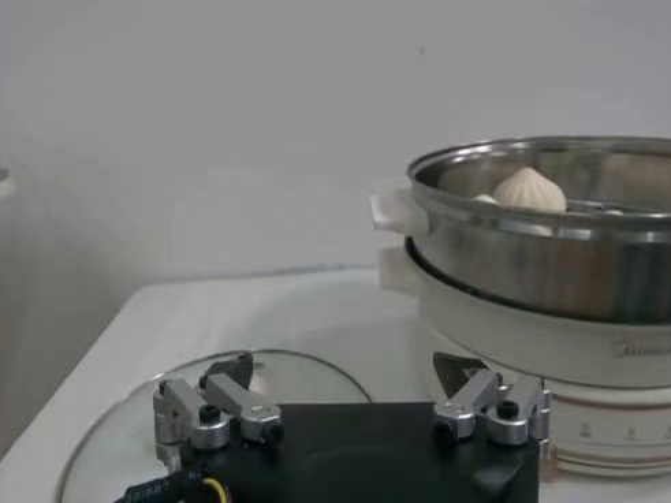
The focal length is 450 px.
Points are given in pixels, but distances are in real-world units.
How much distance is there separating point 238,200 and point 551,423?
20.91 inches

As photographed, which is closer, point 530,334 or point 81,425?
point 530,334

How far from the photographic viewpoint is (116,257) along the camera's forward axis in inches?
29.01

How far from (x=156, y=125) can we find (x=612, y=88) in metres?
0.670

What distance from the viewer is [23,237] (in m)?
0.717

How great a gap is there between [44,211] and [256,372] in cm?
47.3

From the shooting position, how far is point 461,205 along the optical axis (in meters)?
0.329

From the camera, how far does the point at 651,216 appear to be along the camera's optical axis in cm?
26.9

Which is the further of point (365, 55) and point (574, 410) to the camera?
point (365, 55)

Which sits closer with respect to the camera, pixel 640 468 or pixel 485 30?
pixel 640 468

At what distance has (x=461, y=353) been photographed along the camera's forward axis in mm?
368

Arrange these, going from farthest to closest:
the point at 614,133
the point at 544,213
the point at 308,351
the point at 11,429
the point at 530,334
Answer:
the point at 11,429 → the point at 614,133 → the point at 308,351 → the point at 530,334 → the point at 544,213

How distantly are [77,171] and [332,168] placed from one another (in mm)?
397

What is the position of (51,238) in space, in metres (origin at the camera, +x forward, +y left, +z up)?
(0.719, 0.467, 0.021)

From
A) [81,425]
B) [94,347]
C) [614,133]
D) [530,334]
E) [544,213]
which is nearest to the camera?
[544,213]

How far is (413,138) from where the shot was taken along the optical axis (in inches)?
26.91

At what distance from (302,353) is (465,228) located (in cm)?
28.5

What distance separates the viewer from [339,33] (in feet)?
2.058

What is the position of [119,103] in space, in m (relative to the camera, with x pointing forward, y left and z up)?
(0.649, 0.317, 0.217)

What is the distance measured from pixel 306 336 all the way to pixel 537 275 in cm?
33.3

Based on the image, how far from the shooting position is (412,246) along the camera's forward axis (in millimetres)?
411

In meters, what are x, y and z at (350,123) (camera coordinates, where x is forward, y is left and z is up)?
(0.673, -0.022, 0.189)

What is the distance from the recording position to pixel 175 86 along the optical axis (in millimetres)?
644
